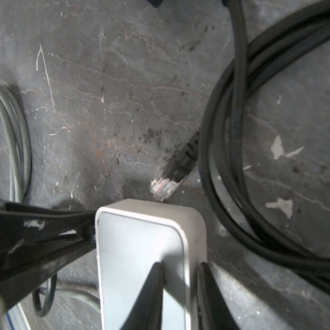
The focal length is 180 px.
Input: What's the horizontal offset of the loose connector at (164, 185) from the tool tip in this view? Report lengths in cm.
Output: 0.8 to the left
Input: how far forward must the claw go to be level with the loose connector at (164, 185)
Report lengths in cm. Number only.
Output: 2.8
